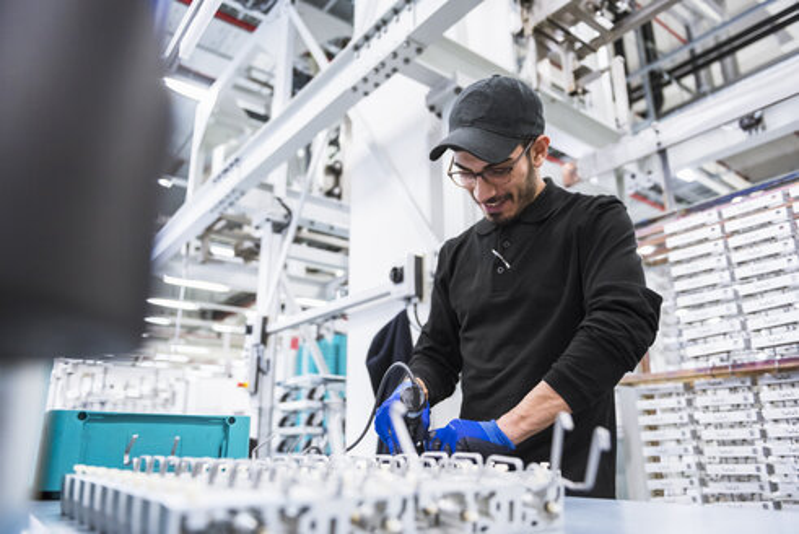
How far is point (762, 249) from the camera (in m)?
1.937
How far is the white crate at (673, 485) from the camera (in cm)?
210.4
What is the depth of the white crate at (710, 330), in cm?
204.7
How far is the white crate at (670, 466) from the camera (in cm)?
210.5
